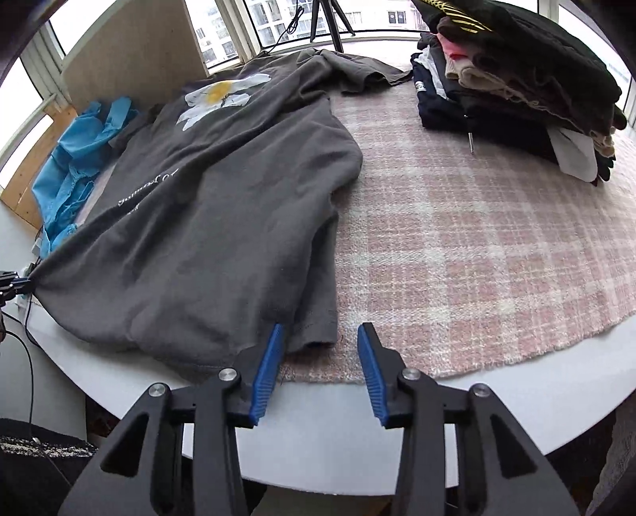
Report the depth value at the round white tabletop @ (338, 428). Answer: 4.2 inches
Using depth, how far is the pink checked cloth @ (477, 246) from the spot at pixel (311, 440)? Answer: 6.1 inches
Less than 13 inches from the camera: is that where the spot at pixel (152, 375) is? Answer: Yes
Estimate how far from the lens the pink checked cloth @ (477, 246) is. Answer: 5.4 inches
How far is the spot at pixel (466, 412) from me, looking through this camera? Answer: 2.4 inches
